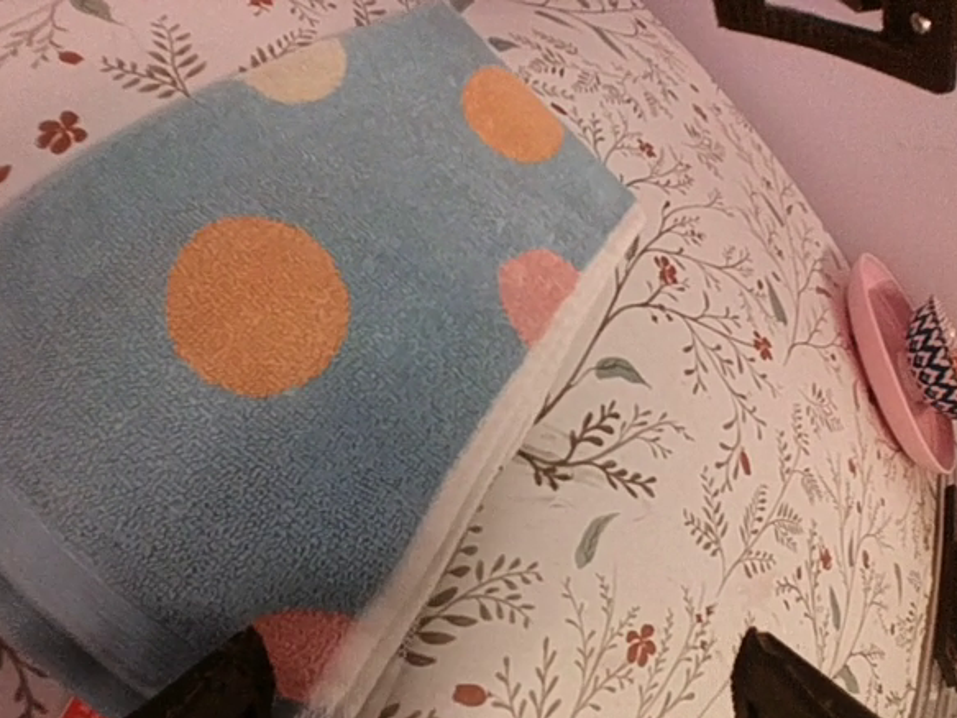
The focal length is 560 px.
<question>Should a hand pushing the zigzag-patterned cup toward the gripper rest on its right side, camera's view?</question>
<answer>yes</answer>
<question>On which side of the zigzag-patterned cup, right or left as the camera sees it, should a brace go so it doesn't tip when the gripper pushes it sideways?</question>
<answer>right</answer>
